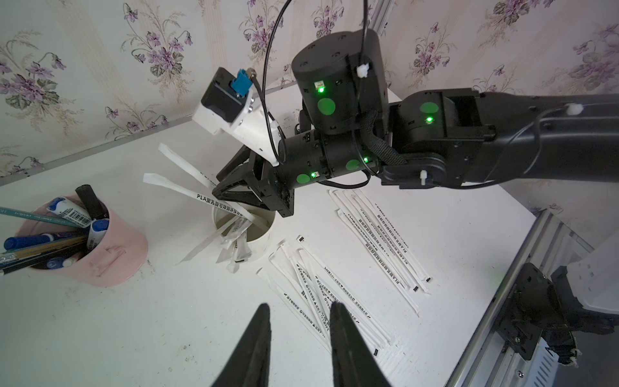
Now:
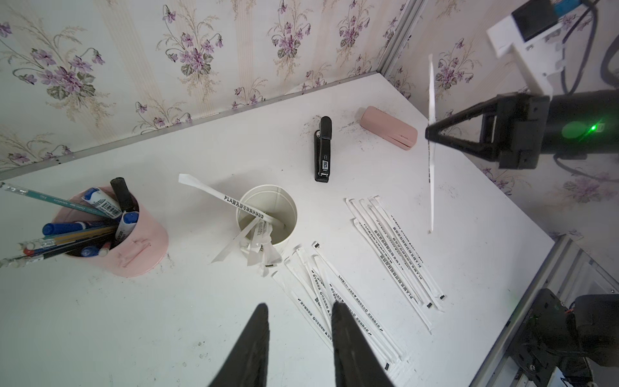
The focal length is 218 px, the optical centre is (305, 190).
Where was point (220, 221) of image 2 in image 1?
[200, 222]
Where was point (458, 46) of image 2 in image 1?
[433, 30]
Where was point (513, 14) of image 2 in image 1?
moved
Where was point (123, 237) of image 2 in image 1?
[94, 246]
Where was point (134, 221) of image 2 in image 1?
[105, 228]
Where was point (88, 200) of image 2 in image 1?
[54, 211]
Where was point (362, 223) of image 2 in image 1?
[346, 213]
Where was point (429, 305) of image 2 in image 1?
[416, 288]
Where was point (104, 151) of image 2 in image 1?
[76, 160]
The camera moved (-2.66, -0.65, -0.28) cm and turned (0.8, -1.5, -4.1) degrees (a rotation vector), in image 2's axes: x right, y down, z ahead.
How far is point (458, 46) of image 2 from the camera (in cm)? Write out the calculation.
Match in image 1: (433, 30)
Lens distortion: small, but non-square pixels can throw off triangulation
Estimated depth ≈ 64.4 cm
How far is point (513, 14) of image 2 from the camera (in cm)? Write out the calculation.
Match in image 1: it moved, so can't triangulate
Estimated depth ≈ 21.1 cm
